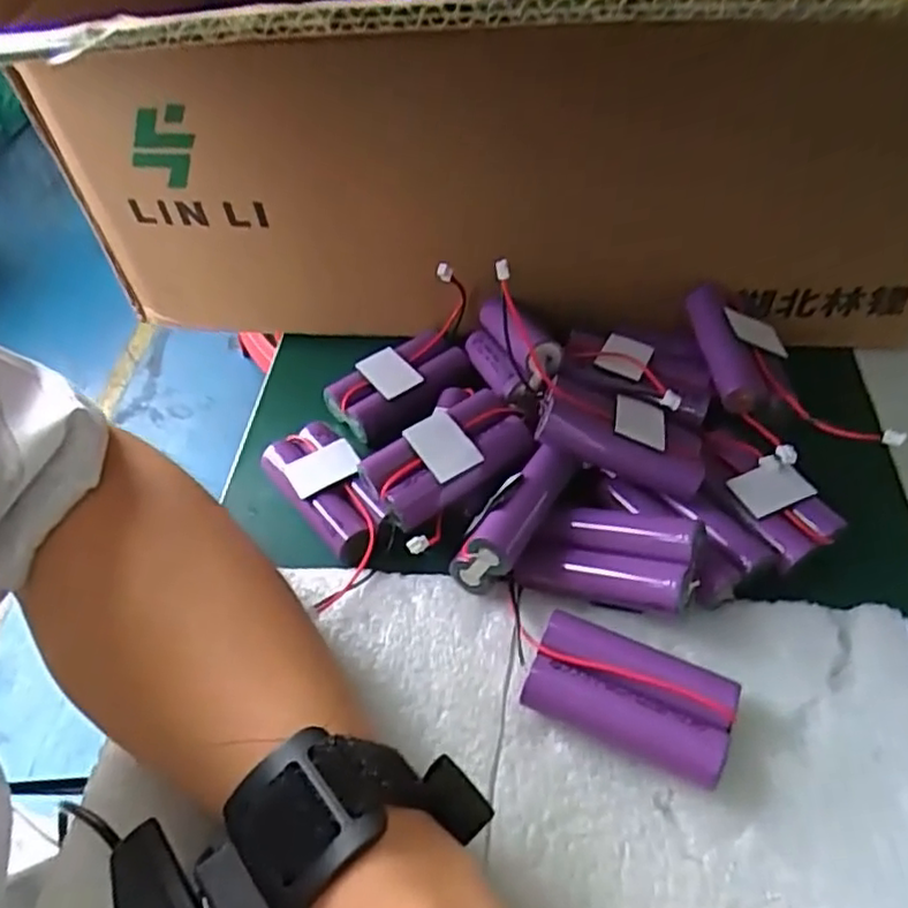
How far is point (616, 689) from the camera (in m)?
0.236
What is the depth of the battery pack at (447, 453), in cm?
30.6
